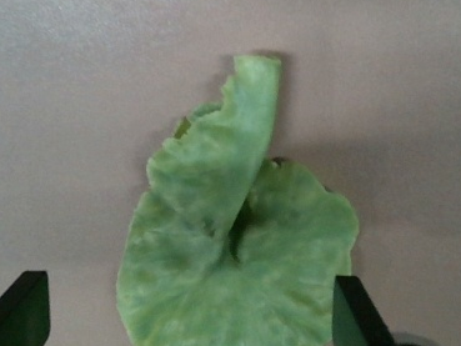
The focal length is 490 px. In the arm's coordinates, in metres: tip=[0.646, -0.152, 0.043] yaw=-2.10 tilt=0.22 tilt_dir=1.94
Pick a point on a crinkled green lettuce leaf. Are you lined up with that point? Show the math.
Crinkled green lettuce leaf: pixel (239, 241)
Going straight down, the gripper lands at: (211, 239)
Error right in the picture ≈ 0.011 m
Error up in the picture ≈ -0.004 m
Picture right, in the arm's axes = (cos(yaw), sin(yaw)) = (cos(-2.10), sin(-2.10)) = (-0.505, -0.863)
Picture up, in the arm's axes = (-sin(yaw), cos(yaw)) = (0.863, -0.505)
Move = error right × picture right + error up × picture up = 0.011 × (-0.505, -0.863) + (-0.004) × (0.863, -0.505) = (-0.009, -0.007) m
Goal = tip + move = (0.646, -0.152) + (-0.009, -0.007) = (0.637, -0.159) m
Length of the move = √((-0.009)² + (-0.007)²) = 0.011 m
Lined up (within 0.02 m)? 0.011 < 0.02, so yes
